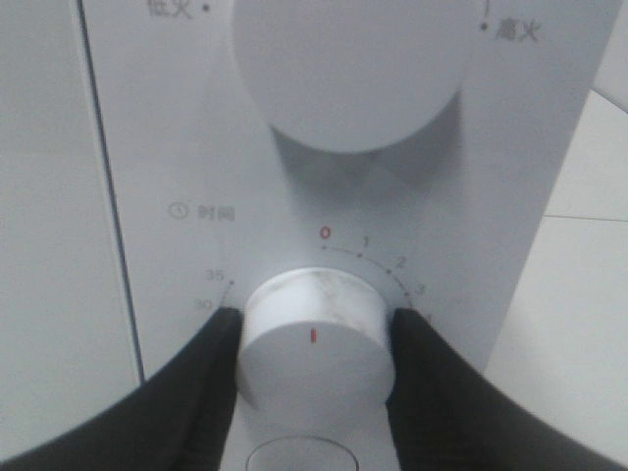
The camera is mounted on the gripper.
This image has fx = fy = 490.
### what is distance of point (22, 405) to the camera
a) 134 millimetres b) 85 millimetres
a

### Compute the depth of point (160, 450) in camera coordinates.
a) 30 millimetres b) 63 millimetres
b

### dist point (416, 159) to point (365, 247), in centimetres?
2.3 centimetres.

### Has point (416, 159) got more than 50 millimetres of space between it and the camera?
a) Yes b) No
a

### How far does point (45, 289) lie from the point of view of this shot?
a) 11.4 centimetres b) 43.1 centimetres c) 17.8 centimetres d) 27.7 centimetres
a

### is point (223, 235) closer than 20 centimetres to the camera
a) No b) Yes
b

